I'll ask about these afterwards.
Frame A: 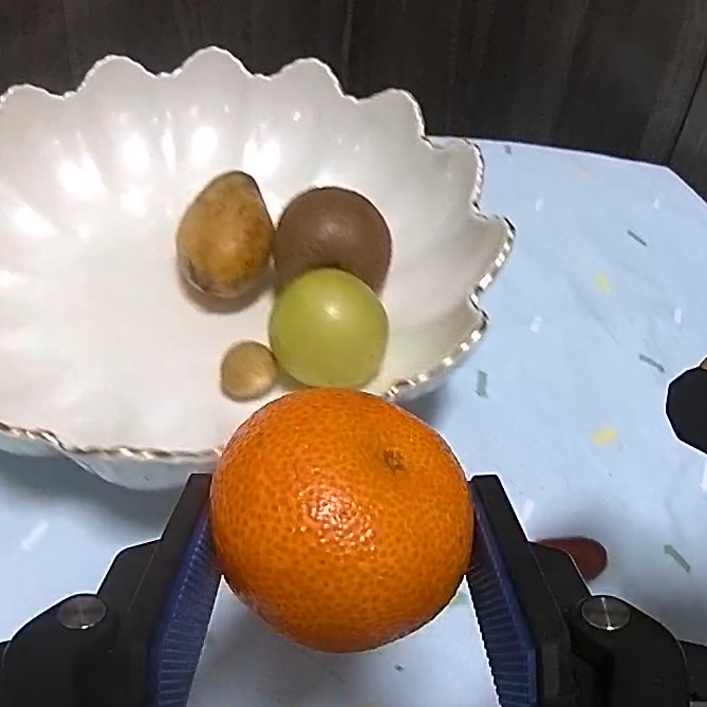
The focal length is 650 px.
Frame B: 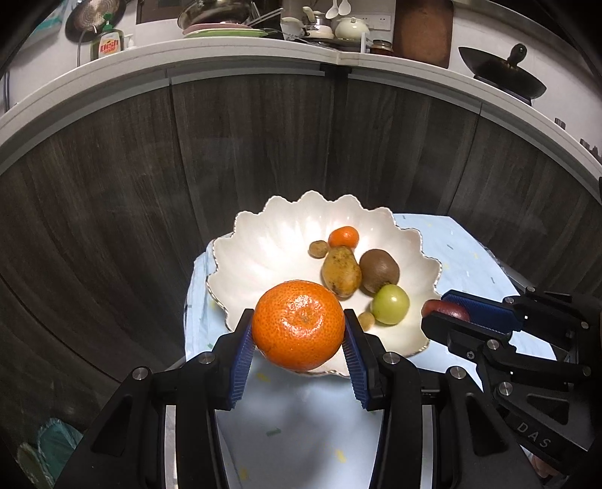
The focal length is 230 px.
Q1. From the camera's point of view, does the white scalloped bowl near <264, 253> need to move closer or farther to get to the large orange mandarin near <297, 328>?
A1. Closer.

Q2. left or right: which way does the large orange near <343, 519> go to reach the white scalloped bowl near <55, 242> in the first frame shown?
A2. Left.

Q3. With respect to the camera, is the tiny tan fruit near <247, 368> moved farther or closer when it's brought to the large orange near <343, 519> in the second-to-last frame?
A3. Closer.

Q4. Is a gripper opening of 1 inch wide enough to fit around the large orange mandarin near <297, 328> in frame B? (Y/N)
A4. N.

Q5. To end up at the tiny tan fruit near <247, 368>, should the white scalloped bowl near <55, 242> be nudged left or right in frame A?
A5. Right.

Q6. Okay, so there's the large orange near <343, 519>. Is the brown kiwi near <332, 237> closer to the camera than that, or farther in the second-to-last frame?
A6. Farther.

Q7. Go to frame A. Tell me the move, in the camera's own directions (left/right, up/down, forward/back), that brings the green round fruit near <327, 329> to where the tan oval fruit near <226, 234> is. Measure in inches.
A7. Left: 1.8 inches, up: 1.6 inches, forward: 1.4 inches.

